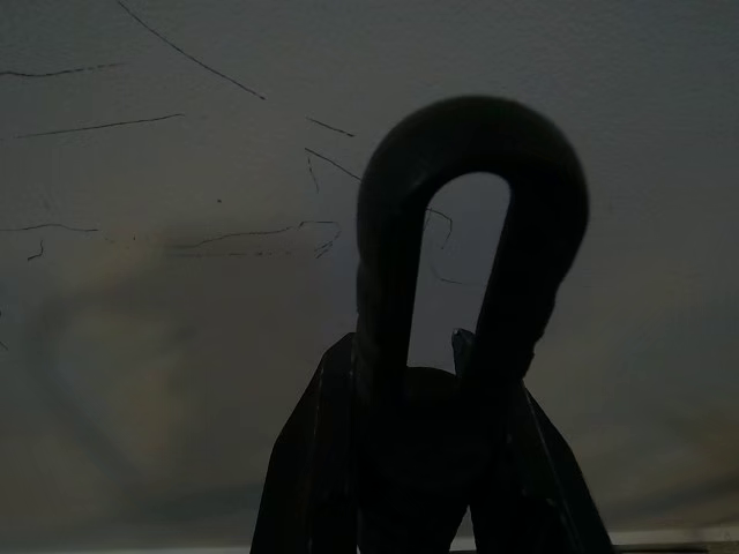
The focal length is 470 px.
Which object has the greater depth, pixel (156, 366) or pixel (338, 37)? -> Pixel (156, 366).
